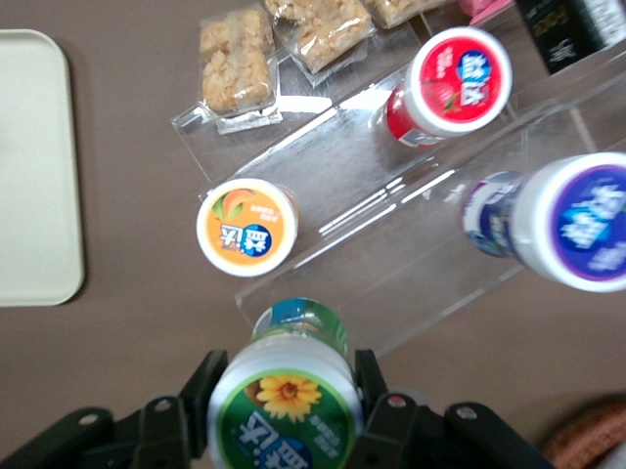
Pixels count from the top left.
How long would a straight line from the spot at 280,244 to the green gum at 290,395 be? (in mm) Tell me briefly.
Approximately 100 millimetres.
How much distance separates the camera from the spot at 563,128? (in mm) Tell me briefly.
Its depth is about 227 millimetres.
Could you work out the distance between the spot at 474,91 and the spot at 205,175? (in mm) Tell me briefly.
Roughly 262 millimetres.
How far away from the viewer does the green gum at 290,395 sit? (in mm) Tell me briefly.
Maybe 121 millimetres.
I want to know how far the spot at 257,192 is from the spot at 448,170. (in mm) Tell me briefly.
121 millimetres
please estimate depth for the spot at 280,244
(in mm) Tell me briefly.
Its depth is about 209 millimetres.
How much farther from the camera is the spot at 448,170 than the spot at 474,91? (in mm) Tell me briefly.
37 millimetres farther.
